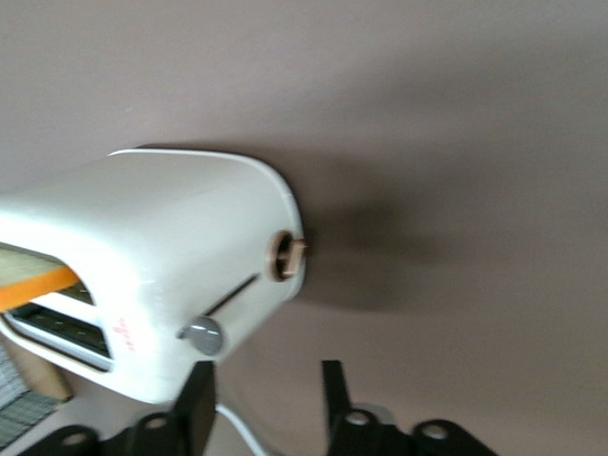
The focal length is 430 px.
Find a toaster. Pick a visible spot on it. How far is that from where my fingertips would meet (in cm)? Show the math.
Where the fingertips would meet: at (270, 373), depth ≈ 15.5 cm
Toaster: at (147, 263), depth ≈ 23.7 cm
Forward = object depth − fingertip depth = 23.7 − 15.5 = 8.2 cm
Right of the fingertips ≈ -7.2 cm
Down from the fingertips ≈ -3.2 cm
Straight-line distance = √(forward² + right² + down²) = √(8.2² + (-7.2)² + (-3.2)²) = 11.4 cm
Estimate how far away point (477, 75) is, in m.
0.251
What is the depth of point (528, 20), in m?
0.228
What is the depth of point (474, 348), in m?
0.318
